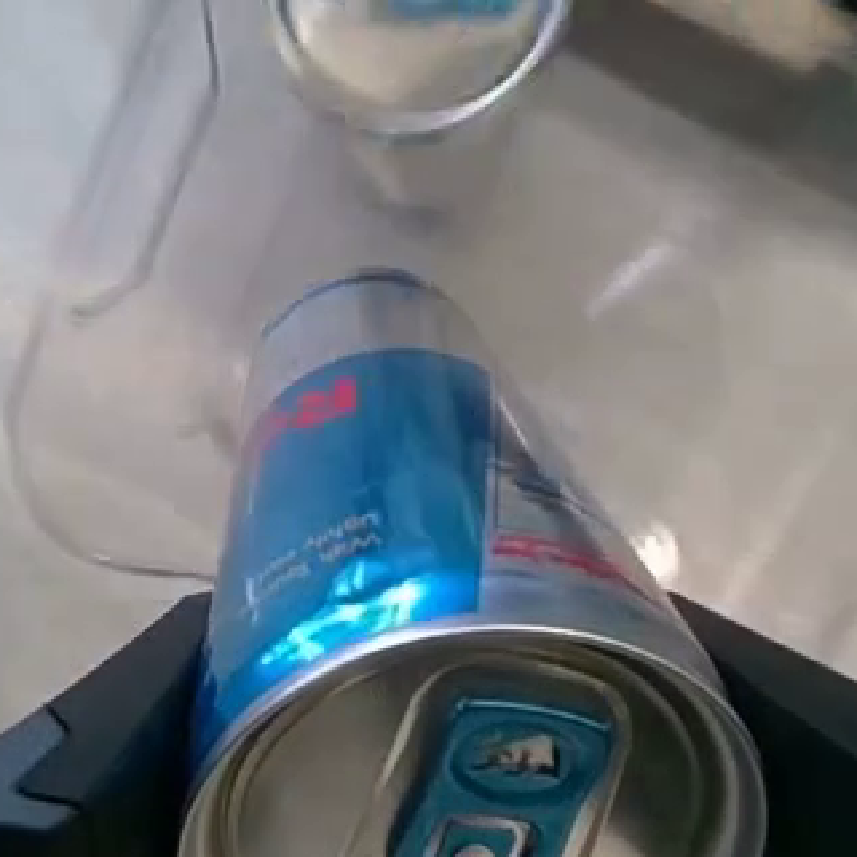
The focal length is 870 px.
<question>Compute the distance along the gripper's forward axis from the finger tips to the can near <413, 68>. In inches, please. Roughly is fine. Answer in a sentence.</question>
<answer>The forward offset of the can near <413, 68> from the gripper's fingertips along the approach axis is 8 inches.</answer>
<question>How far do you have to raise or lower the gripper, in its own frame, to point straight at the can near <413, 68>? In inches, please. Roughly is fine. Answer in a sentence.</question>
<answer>The up/down move of the end effector in its own frame that lines it up with the can near <413, 68> is 3 inches up.</answer>
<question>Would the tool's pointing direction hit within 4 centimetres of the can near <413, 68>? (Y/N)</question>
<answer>N</answer>
